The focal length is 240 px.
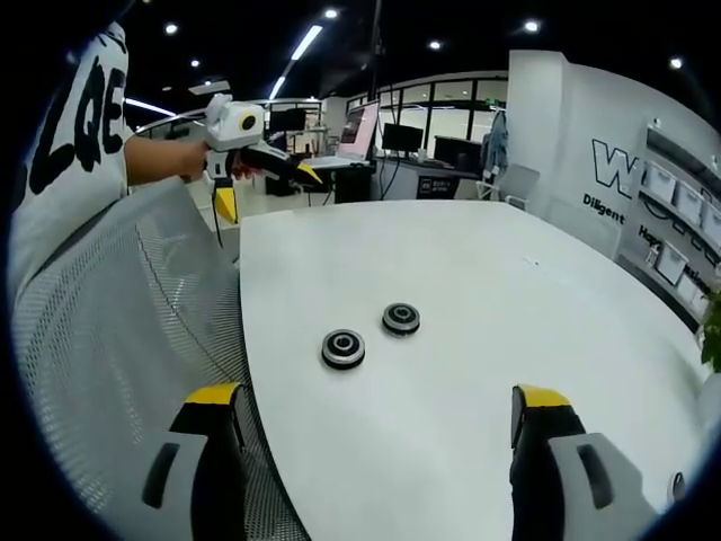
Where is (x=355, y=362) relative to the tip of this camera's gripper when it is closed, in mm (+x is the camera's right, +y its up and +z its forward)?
(-19, -19, 91)

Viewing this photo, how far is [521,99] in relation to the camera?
62.58 inches

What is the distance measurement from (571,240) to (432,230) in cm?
69.1

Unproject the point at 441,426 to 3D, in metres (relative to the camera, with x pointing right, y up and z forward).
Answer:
(0.060, -0.128, 0.170)

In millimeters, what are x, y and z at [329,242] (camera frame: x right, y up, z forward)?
(-82, 67, 458)

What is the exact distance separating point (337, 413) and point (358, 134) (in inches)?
34.75

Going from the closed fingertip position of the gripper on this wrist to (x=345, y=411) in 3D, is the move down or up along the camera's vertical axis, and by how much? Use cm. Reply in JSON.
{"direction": "down", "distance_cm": 5.4}

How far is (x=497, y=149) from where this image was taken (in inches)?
76.53

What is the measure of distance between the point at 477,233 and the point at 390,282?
36.4 centimetres

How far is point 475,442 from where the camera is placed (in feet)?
0.504

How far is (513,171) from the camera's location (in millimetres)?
1979

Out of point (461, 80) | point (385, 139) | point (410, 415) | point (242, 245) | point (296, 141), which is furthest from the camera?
point (296, 141)

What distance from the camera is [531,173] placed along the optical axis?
180.1 cm

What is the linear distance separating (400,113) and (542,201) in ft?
11.073

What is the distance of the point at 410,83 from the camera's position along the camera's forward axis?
335.1cm

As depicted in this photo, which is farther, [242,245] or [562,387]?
[242,245]

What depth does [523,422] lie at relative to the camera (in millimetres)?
67

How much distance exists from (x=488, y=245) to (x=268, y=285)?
48.5cm

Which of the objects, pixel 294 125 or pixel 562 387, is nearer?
pixel 562 387

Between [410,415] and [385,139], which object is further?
[385,139]

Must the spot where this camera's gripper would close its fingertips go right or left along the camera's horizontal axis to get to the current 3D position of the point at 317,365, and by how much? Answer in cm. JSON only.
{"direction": "left", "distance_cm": 5.8}

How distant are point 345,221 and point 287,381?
0.433 meters

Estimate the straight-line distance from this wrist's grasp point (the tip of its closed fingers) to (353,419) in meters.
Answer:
0.078

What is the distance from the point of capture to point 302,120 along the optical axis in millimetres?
2759

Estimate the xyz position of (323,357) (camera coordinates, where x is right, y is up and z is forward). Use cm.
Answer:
(-4.6, -7.9, 22.0)

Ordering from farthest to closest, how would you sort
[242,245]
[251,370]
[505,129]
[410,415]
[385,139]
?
[385,139] → [505,129] → [242,245] → [251,370] → [410,415]

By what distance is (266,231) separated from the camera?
1.604ft
